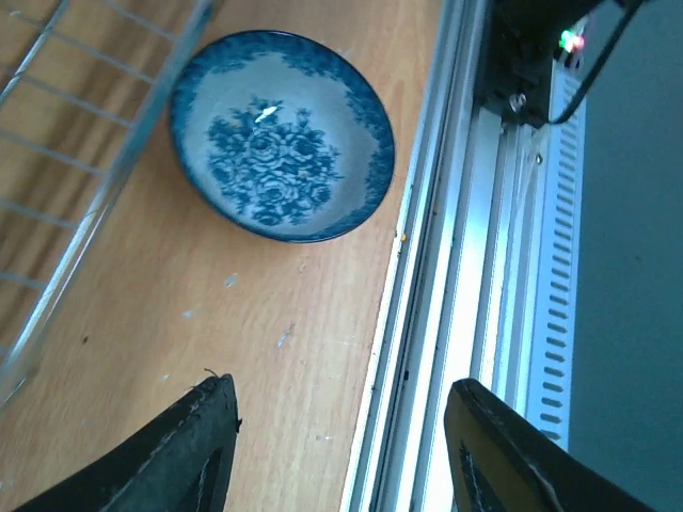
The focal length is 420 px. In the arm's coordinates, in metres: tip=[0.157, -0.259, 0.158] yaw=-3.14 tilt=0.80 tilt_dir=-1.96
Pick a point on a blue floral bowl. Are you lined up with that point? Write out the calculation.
Blue floral bowl: at (283, 139)
Where the gripper would land if it went straight down: (242, 379)
Gap right in the image ≈ 0.011 m
Gap up in the image ≈ 0.145 m
Image right, in the arm's axes = (cos(yaw), sin(yaw)) = (cos(-3.14), sin(-3.14)) = (-1.000, -0.002)
Image up, in the arm's axes = (-sin(yaw), cos(yaw)) = (0.002, -1.000)
Move = gap right · image right + gap up · image up = 0.011 · (-1.000, -0.002) + 0.145 · (0.002, -1.000) = (-0.011, -0.145) m
Target = tip + move = (0.157, -0.259) + (-0.011, -0.145) = (0.146, -0.404) m
Distance to move = √((-0.011)² + (-0.145)²) = 0.145 m
Lined up (within 0.02 m)? 0.145 ≥ 0.02, so no
